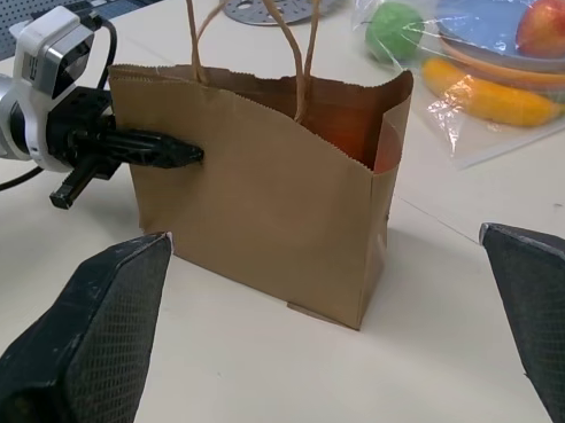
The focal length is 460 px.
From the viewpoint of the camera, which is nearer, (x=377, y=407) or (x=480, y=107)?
(x=377, y=407)

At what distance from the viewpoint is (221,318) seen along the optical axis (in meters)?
0.337

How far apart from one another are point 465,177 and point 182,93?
28.5cm

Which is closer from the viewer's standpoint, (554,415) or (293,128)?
(554,415)

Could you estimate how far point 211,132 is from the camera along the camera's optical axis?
27.8 centimetres

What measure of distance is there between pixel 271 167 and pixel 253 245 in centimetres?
7.4

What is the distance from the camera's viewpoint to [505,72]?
1.527ft

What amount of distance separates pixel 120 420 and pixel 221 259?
0.276 metres

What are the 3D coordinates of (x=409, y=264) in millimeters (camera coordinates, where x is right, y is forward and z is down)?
(101, 361, 42)

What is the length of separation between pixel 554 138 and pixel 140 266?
49.7 cm

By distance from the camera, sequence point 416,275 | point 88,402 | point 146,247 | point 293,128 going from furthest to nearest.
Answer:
1. point 416,275
2. point 293,128
3. point 146,247
4. point 88,402

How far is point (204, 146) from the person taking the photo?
0.943 feet

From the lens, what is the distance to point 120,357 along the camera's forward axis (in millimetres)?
73

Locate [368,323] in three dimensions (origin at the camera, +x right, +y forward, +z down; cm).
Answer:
(6.2, 32.7, 8.1)

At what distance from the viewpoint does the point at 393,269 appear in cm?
35.8

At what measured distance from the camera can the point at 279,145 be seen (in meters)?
0.256

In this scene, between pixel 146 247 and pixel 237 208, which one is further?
pixel 237 208

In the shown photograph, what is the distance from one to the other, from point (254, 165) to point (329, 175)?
0.050 m

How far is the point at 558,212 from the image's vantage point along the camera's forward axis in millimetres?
392

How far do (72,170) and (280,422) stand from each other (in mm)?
227

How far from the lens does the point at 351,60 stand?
1.925 feet

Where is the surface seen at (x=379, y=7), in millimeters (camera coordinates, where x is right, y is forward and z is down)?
(122, 553, -256)

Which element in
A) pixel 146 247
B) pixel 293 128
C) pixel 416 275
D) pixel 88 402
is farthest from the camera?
pixel 416 275
